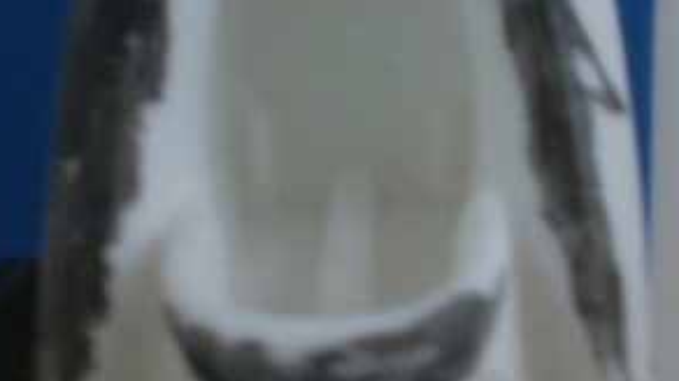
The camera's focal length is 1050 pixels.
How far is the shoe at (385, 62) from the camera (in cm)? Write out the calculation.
Physical size ~ 7.1 cm
Endpoints: (68, 62), (624, 62)
Apparent size = 624 - 68 = 556 px
Distance = focal length * physical size / apparent size = 1050 * 7.1 / 556 = 13.4 cm
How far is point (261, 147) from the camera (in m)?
0.137
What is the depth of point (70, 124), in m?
0.132
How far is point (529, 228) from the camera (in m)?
0.132
